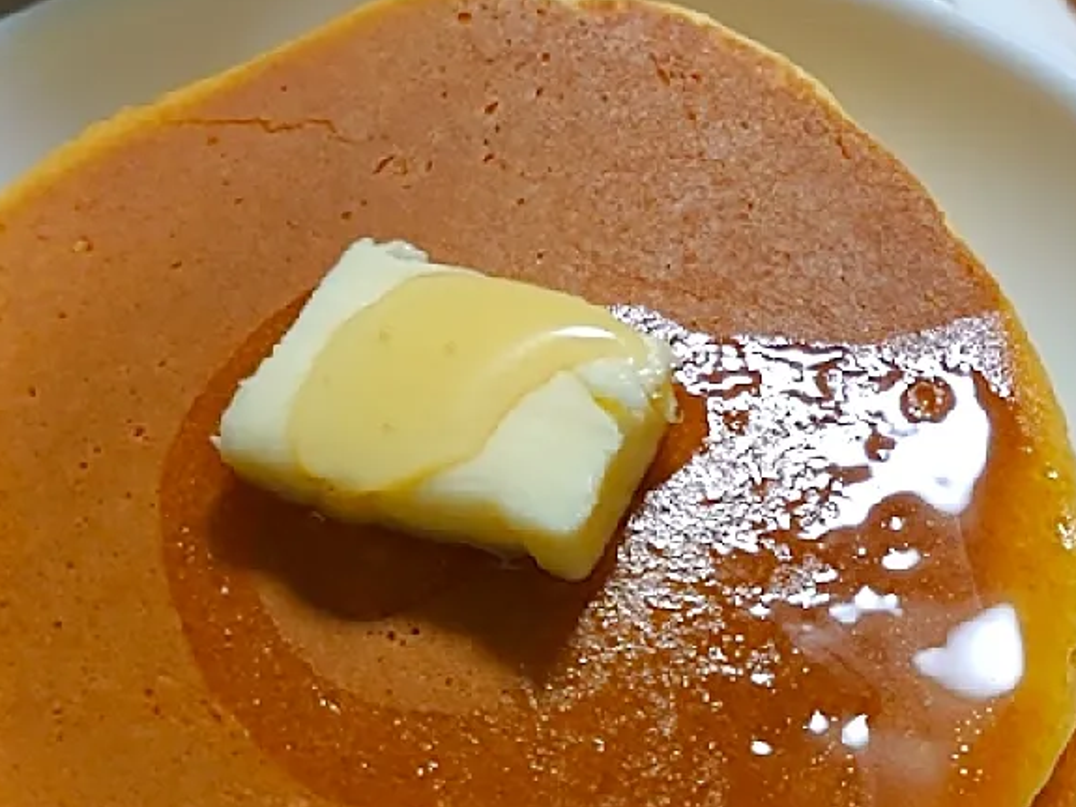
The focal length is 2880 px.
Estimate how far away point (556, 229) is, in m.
0.335
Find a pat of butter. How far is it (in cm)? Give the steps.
Pixel: (455, 407)
Edges: (244, 382), (661, 435)
Apparent span = √((661 - 244)² + (435 - 382)²) = 420 px
Real span ≈ 4.4 cm
Distance = focal length × real span / apparent span = 2880 × 4.4 / 420 = 30.2 cm
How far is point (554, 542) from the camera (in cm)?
29.3
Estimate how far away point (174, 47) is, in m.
0.375
